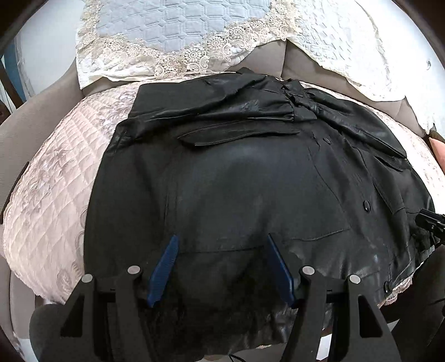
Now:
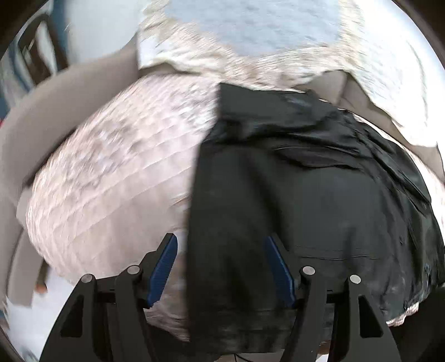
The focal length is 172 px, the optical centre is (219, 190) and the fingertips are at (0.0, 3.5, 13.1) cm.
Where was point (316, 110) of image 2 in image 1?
[231, 84]
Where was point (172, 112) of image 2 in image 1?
[98, 126]
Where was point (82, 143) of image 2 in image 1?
[32, 174]
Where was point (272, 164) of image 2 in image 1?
[166, 155]
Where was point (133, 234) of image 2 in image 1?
[60, 243]
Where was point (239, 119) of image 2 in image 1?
[138, 118]
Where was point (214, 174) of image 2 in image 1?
[107, 178]
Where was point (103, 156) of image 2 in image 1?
[44, 183]
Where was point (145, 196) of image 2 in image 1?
[67, 210]
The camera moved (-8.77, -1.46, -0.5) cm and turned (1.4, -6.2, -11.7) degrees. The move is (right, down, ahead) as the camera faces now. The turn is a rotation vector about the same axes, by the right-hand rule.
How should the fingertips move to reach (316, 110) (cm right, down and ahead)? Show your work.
Match in image 1: (231, 84)
Lens distortion: too large to triangulate
Estimated depth ≈ 23.5 cm
Right of the camera ≈ 16.3 cm
Down from the camera ≈ -13.4 cm
From the fingertips = (right, down, depth) - fingertips = (16.3, -13.4, 23.5) - (0.0, 3.5, 13.1) = (16.3, -16.9, 10.4) cm
Between the fingers? no
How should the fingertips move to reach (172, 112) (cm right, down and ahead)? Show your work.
Match in image 1: (98, 126)
Lens distortion: too large to triangulate
Estimated depth ≈ 26.6 cm
Right of the camera ≈ -8.3 cm
Down from the camera ≈ -13.3 cm
From the fingertips = (right, down, depth) - fingertips = (-8.3, -13.3, 26.6) - (0.0, 3.5, 13.1) = (-8.3, -16.8, 13.5) cm
Between the fingers? no
